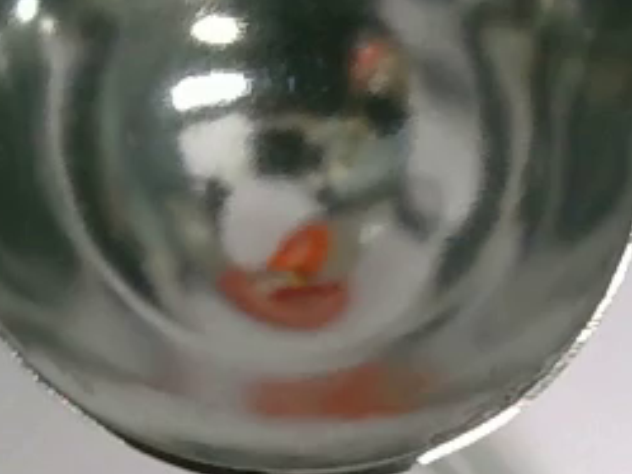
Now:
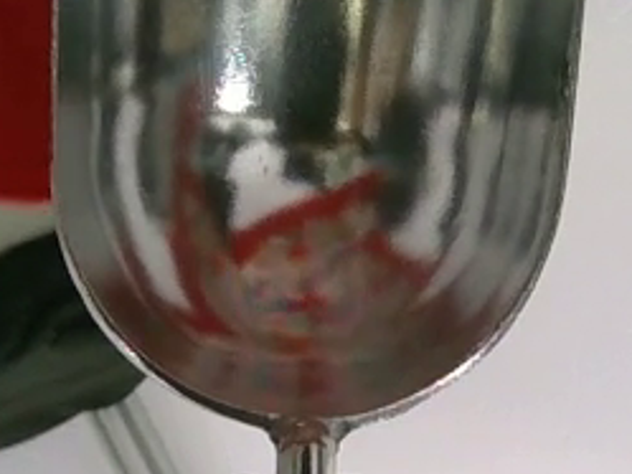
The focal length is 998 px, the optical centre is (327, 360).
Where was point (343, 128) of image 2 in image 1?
moved
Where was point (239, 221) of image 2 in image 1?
moved
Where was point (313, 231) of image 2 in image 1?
moved
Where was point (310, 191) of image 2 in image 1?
moved
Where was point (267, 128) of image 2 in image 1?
moved
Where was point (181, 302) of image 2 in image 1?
moved
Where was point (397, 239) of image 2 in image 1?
moved
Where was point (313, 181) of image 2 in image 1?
moved
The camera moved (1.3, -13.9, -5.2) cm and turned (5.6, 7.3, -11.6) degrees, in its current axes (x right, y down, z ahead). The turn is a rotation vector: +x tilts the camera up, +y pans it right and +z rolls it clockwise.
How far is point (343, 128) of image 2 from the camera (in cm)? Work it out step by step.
Same point in image 1: it moved, so can't triangulate
Estimated depth ≈ 9.9 cm
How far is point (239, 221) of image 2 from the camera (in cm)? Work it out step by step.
Same point in image 1: it moved, so can't triangulate
Estimated depth ≈ 10.2 cm
